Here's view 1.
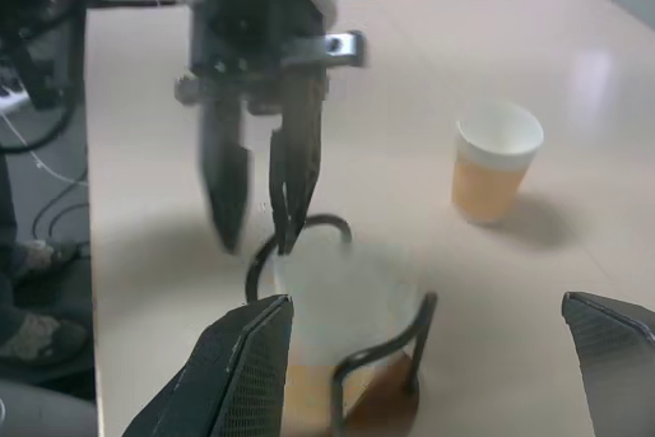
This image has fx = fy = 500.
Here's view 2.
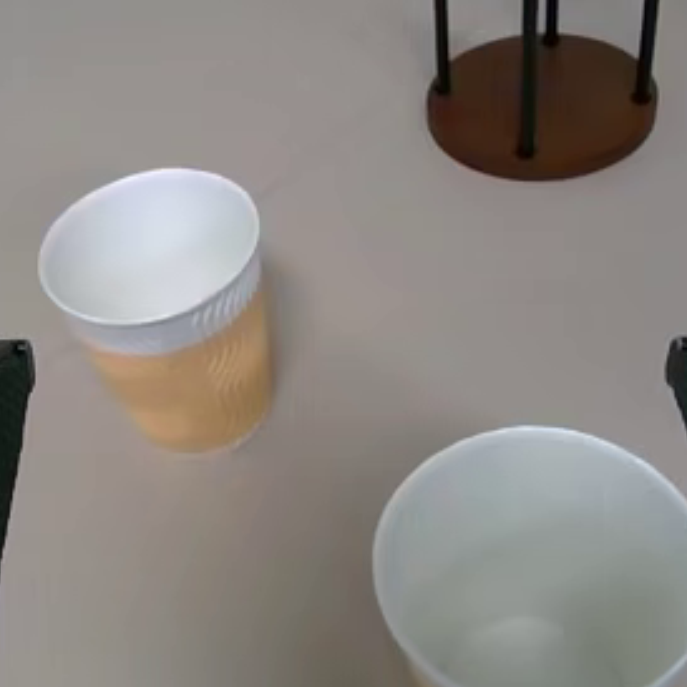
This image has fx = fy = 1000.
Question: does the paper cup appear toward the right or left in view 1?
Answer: Right

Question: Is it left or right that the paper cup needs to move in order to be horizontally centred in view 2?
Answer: Right

